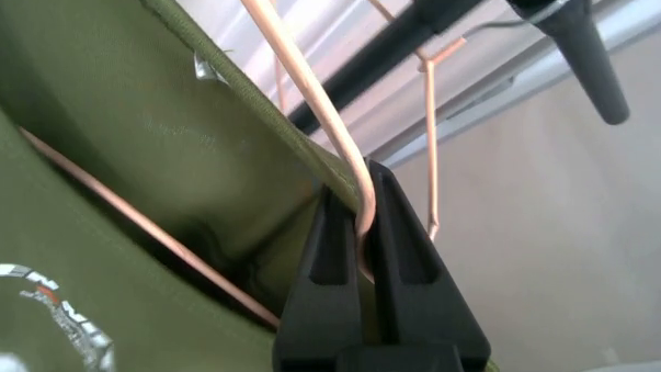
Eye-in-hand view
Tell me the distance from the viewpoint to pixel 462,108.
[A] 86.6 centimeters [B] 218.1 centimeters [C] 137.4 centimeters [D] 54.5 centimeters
[C]
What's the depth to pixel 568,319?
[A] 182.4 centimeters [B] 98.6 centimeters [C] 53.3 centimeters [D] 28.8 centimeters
[B]
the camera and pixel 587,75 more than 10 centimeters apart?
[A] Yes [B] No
[A]
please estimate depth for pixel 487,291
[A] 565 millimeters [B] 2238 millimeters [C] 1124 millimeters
[C]
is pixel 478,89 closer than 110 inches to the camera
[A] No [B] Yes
[B]
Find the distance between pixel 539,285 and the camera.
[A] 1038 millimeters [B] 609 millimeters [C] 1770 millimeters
[A]
